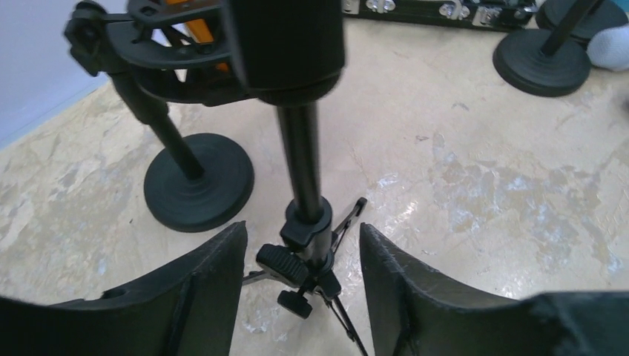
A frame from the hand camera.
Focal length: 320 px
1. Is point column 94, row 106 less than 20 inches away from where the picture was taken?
Yep.
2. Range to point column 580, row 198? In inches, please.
The distance between the camera and point column 580, row 198 comes out to 12.3 inches.
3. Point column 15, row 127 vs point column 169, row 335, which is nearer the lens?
Between point column 15, row 127 and point column 169, row 335, the one more in the foreground is point column 169, row 335.
